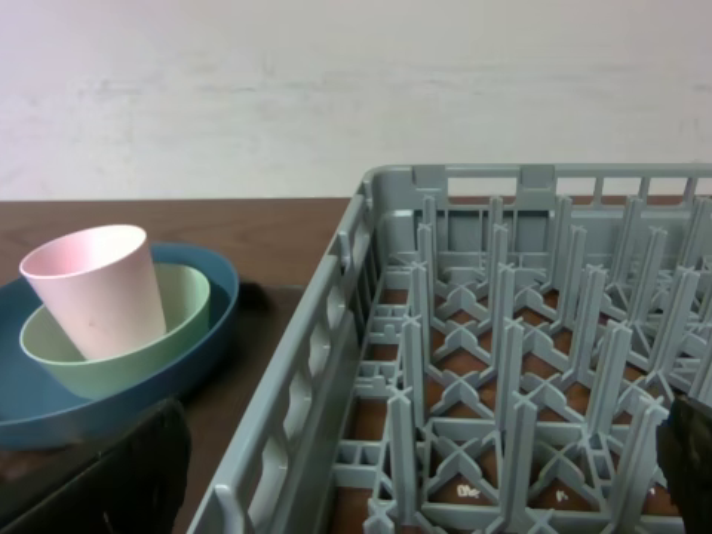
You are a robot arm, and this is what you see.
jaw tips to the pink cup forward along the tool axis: 19.6 cm
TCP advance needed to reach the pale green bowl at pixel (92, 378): 16.2 cm
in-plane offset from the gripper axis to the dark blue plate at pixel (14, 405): left 27.3 cm and down 14.9 cm
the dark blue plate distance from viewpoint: 32.2 cm
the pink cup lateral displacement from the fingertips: left 20.8 cm
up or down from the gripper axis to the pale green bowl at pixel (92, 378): down
